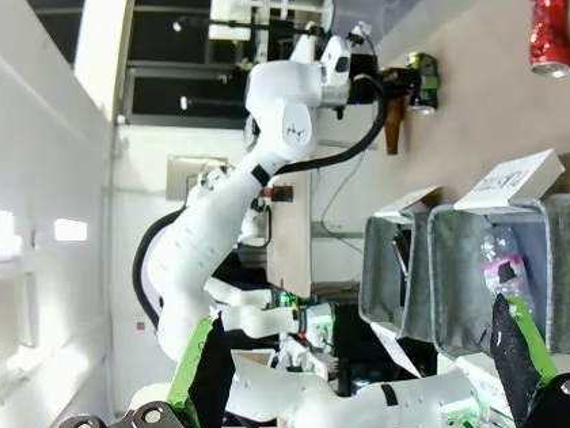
| the spot at [489, 105] distance to camera | 0.7 metres. |
| depth at the spot at [363, 60] | 0.9 metres. |
| red can position in the image | [548, 25] |
